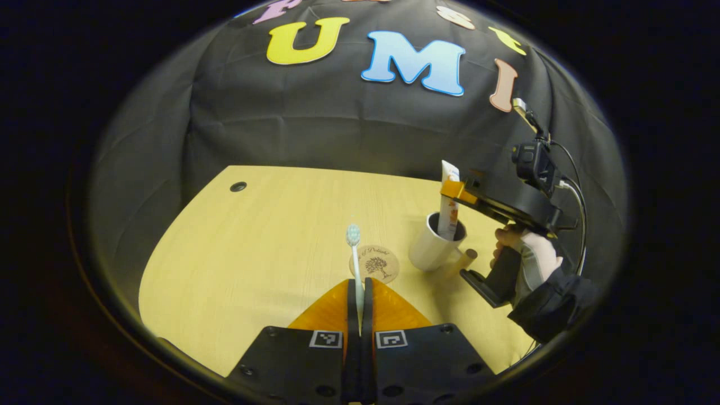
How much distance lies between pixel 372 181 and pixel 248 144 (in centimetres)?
54.0

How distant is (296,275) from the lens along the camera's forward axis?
29.8 cm

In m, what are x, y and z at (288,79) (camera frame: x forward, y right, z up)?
(0.443, -0.256, 0.521)

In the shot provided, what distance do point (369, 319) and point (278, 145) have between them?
0.72 meters

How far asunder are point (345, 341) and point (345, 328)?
1.1 centimetres

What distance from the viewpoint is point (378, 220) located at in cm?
44.8

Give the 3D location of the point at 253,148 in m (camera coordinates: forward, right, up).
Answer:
(0.615, -0.442, 0.278)

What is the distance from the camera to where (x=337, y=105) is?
53.5 cm

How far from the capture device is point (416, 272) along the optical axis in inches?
13.15

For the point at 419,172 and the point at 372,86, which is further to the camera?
the point at 419,172

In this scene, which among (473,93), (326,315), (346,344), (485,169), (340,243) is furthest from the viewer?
(485,169)

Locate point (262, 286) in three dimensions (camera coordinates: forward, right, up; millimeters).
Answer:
(264, -177, -161)

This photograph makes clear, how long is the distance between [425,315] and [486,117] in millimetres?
769

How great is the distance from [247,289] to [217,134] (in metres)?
0.74

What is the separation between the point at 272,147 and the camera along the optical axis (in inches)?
24.43

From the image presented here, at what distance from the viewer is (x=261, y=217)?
1.315 ft

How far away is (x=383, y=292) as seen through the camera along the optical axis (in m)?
0.12

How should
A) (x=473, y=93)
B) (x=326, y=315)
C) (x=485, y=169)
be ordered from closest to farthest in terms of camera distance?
(x=326, y=315)
(x=473, y=93)
(x=485, y=169)

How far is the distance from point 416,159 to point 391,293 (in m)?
0.67

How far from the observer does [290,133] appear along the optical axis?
23.33 inches

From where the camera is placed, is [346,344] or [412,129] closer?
[346,344]

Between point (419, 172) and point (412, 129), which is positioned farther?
point (419, 172)

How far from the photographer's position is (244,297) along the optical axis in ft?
0.77
